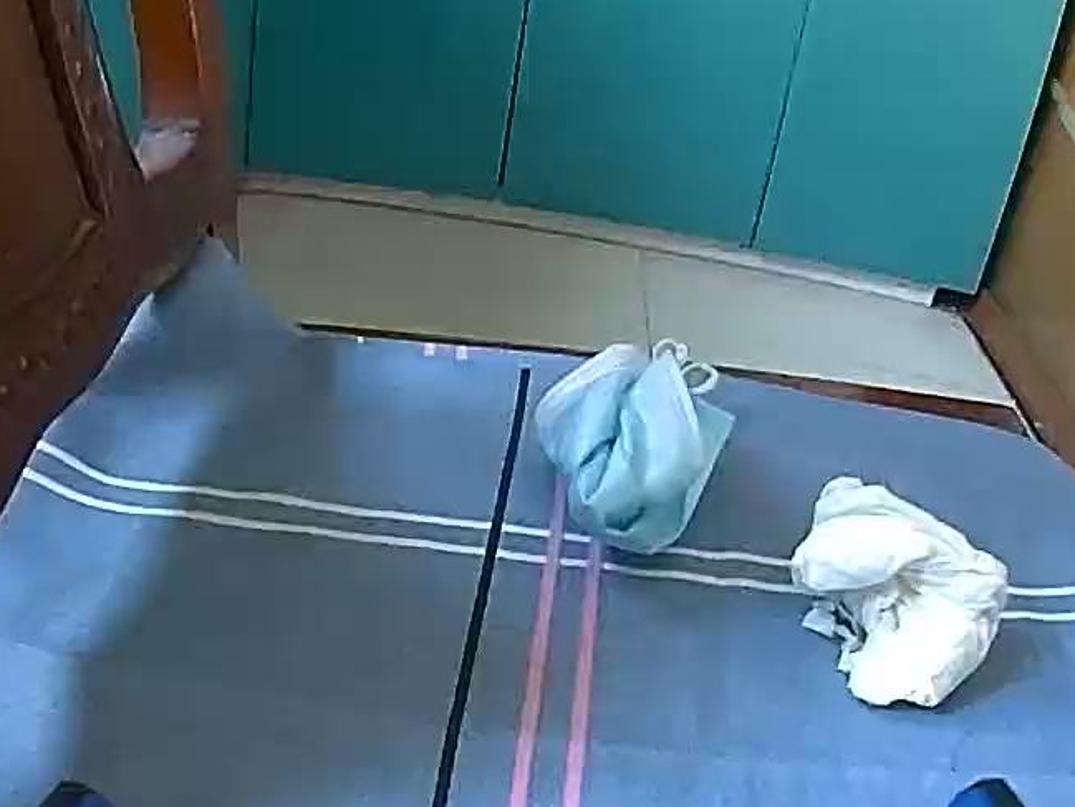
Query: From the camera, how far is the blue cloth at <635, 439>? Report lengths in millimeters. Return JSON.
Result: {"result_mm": 319}
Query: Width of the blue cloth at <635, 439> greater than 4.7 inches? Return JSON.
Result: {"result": false}
